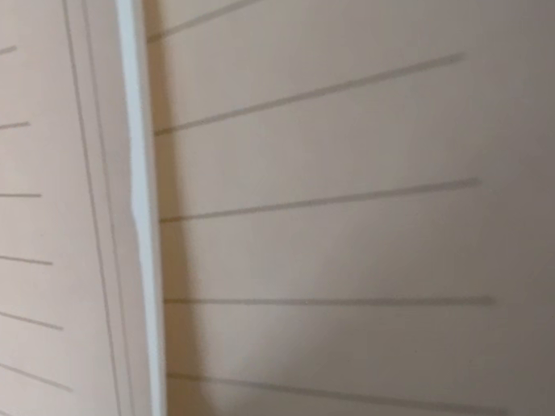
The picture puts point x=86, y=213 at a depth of 84mm.
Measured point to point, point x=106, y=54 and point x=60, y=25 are 10mm apart.
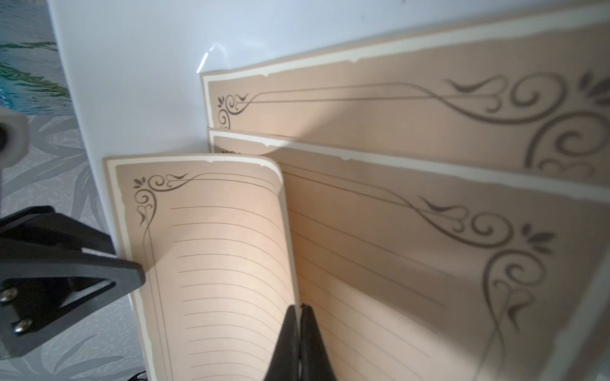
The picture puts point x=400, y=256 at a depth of 81mm.
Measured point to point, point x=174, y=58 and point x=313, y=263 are 133mm apart.
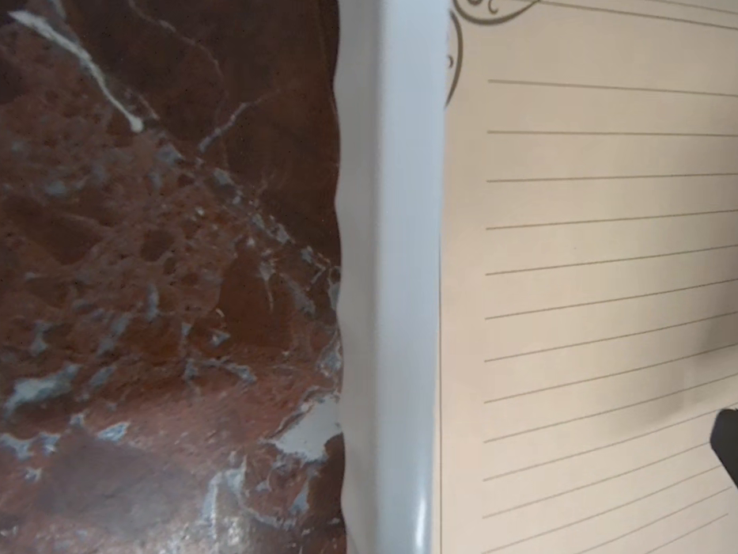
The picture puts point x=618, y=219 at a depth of 160mm.
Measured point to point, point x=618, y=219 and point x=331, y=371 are 98mm apart.
